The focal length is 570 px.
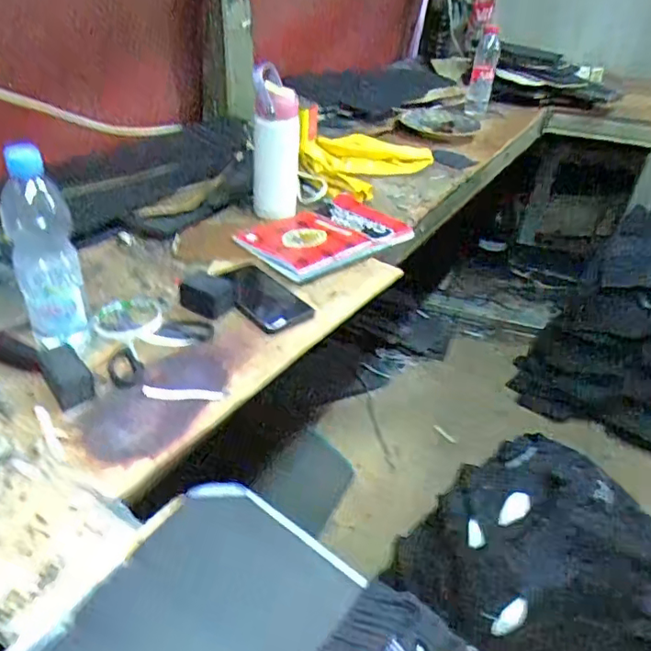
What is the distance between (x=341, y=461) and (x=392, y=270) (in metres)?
0.797

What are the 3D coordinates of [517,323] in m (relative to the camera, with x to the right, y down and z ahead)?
(0.691, -0.007, 2.047)

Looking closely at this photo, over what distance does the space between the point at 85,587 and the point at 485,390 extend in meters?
1.521

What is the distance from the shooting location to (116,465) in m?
0.556

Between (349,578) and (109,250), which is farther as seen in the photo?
(109,250)

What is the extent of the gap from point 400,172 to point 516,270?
1.190m

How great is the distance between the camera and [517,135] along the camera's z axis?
1.495 m

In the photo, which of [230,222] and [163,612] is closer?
[163,612]

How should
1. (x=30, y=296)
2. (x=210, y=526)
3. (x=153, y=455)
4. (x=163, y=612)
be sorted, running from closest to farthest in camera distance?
1. (x=163, y=612)
2. (x=210, y=526)
3. (x=153, y=455)
4. (x=30, y=296)

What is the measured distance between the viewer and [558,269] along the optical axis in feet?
7.400

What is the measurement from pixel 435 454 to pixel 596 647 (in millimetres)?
800

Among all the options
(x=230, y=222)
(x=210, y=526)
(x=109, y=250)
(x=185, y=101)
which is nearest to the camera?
(x=210, y=526)

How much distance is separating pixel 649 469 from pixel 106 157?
5.245ft

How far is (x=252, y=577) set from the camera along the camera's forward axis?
461 millimetres

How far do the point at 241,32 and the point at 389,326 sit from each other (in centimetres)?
107.7

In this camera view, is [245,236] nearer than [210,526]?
No

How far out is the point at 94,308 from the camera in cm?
74.1

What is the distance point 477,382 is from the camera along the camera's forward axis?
182.9cm

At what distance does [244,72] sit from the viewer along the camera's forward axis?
1105 mm

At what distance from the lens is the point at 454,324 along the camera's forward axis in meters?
2.025

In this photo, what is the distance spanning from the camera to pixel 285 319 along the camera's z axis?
73.8 cm

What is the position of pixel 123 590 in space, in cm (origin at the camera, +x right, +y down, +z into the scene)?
(-15.5, 20.3, 43.9)

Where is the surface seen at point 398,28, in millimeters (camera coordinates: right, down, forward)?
(231, -935, 1769)
